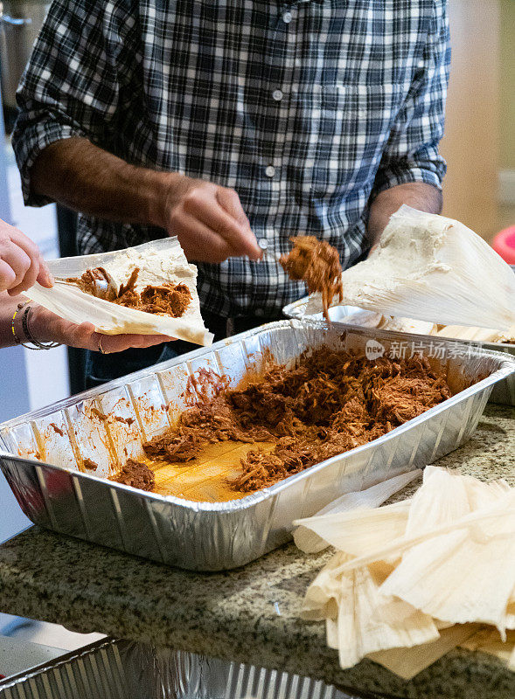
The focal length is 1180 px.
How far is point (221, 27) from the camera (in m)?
1.455
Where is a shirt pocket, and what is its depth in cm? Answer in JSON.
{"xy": [342, 134], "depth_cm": 153.8}
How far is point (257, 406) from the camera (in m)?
1.269
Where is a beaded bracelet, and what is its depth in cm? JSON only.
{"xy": [28, 330], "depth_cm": 123.4}
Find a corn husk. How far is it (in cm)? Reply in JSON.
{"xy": [122, 314], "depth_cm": 111.8}
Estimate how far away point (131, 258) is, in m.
1.195
